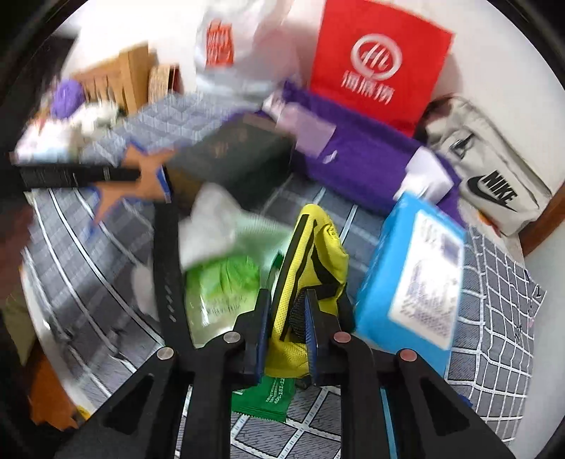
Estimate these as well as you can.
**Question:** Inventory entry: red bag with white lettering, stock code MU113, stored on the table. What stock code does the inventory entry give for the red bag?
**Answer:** The inventory entry gives the stock code MU113.

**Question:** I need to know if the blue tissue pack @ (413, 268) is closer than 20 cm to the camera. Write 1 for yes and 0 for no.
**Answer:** 1

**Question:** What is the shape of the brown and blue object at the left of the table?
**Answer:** A star

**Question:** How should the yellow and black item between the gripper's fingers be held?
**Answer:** Gently, without crushing it

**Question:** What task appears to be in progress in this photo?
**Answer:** A gripper appears to be picking up a yellow and black item from a cluttered table.

